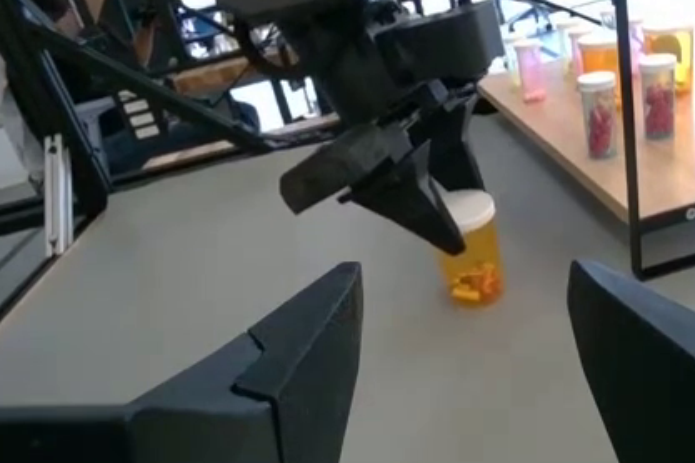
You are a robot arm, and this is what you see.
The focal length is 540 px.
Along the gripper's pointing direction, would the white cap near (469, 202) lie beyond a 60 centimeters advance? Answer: No
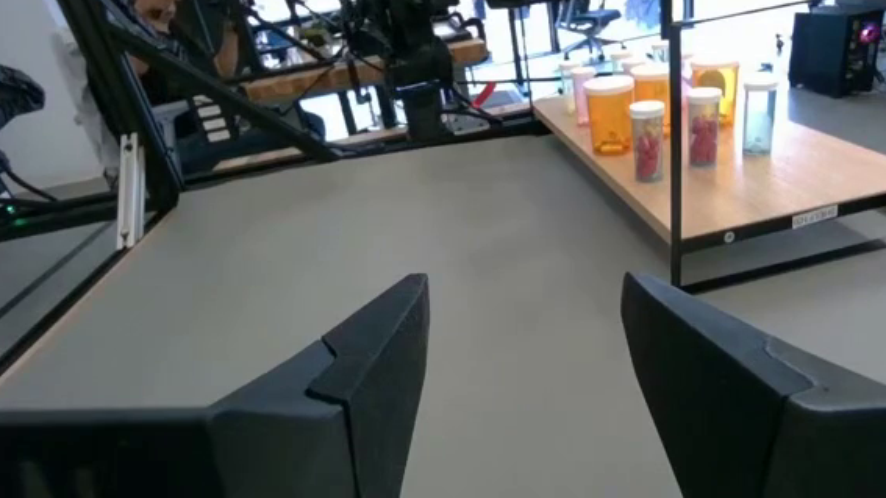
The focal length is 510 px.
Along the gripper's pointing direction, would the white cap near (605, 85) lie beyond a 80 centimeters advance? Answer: No
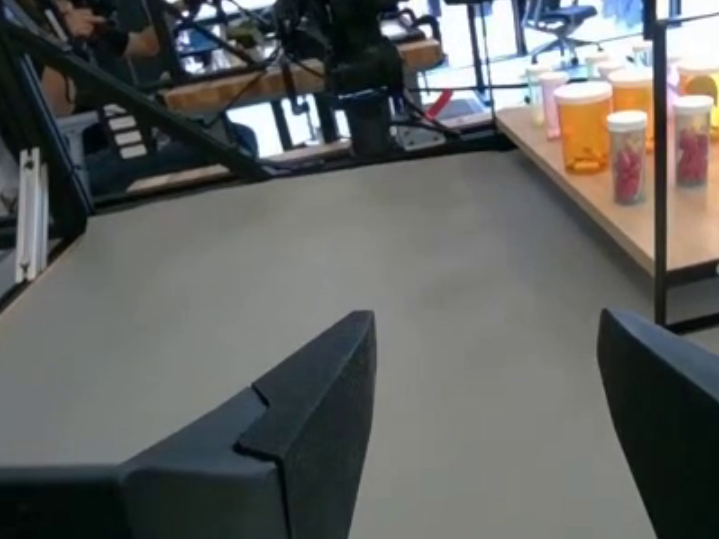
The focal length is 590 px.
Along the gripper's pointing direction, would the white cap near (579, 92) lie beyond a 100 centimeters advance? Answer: No
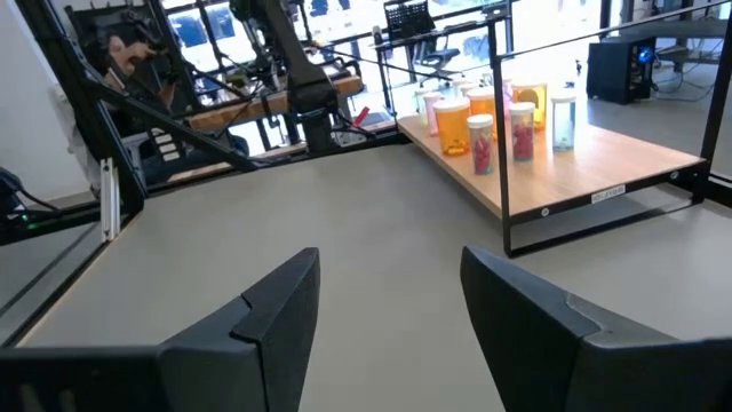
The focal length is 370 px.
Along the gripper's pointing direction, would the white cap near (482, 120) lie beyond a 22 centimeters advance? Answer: Yes
